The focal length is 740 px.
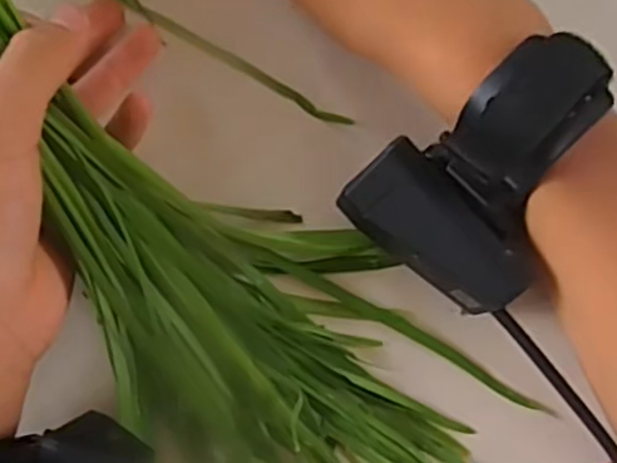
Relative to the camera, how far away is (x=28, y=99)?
22.3 centimetres

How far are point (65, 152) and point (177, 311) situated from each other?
6.5 cm

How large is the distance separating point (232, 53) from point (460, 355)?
151 millimetres

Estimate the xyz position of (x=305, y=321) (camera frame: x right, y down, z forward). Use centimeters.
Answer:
(-0.2, 3.5, 27.9)

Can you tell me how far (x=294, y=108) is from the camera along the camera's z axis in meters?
0.30

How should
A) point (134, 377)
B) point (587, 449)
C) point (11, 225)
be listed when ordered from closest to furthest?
1. point (11, 225)
2. point (134, 377)
3. point (587, 449)

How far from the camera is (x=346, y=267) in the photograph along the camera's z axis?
0.952 feet

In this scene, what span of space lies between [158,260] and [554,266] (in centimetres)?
13.9

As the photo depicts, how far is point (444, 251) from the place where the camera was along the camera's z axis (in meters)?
0.27

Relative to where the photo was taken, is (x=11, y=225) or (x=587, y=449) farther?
(x=587, y=449)

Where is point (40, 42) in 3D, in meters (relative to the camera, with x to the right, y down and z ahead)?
(-0.085, -0.059, 0.233)

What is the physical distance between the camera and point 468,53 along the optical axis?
0.26 meters

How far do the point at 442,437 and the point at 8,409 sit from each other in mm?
159

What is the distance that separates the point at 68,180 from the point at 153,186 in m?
0.03

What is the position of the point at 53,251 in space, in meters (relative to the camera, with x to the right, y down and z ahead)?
(-0.085, 0.007, 0.238)

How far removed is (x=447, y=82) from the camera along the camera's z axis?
263 millimetres

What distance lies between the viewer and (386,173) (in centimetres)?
26.5

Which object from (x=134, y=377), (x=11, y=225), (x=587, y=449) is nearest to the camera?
(x=11, y=225)

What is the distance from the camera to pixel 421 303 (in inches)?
11.51

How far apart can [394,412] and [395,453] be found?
15mm

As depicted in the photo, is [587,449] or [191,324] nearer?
[191,324]

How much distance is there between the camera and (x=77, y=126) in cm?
24.6

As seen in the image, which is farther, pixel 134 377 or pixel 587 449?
pixel 587 449
